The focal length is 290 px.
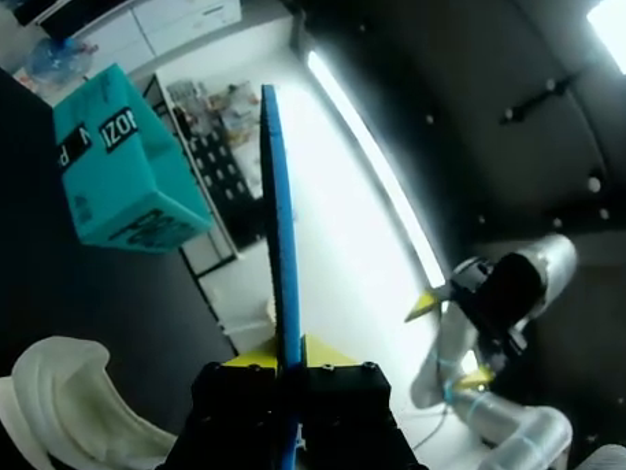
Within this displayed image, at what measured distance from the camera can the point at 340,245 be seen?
3.224 metres

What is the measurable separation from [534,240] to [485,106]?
4.170 ft

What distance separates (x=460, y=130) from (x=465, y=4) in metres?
1.325

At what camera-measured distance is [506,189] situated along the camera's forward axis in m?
2.411

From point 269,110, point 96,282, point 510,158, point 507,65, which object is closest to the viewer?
point 269,110

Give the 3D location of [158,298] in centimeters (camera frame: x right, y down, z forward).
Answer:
(-32.0, 13.4, 53.1)

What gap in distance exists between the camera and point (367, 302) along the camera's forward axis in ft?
10.560

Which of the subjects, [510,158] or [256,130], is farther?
[256,130]

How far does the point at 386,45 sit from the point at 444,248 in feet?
8.023

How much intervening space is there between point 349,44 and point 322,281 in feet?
9.830

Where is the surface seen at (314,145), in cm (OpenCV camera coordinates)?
(2.4, -104.9, 330.8)

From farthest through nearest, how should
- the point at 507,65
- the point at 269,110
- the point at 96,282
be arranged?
1. the point at 507,65
2. the point at 96,282
3. the point at 269,110

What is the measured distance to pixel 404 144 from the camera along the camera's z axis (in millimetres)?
3162

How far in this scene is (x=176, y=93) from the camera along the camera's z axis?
2.956 metres

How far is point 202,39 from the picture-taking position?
2629 mm

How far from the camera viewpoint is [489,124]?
2.199 meters

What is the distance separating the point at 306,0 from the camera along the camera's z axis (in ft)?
9.597

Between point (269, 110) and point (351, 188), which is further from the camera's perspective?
point (351, 188)

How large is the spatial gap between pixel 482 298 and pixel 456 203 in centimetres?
329.3

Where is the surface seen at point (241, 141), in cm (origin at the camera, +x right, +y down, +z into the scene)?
(-80.2, -106.0, 310.4)

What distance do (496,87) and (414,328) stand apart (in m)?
2.791

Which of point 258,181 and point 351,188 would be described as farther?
point 351,188

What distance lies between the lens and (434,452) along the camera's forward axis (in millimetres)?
3144
